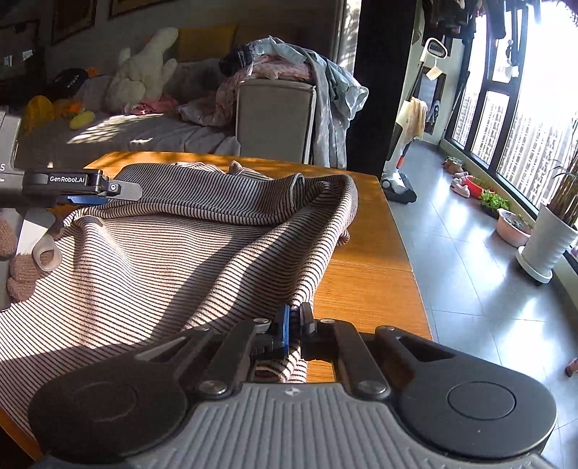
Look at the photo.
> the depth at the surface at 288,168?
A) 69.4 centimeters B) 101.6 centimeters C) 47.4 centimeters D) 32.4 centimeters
C)
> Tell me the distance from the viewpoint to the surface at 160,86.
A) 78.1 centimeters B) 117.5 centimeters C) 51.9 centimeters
B)
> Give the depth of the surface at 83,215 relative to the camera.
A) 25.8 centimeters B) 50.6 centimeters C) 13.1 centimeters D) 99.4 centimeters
A)
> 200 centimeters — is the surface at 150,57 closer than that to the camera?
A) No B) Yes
B)
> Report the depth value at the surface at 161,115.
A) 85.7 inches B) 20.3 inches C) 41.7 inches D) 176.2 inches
C)
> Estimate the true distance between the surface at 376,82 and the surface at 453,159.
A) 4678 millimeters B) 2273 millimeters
B)
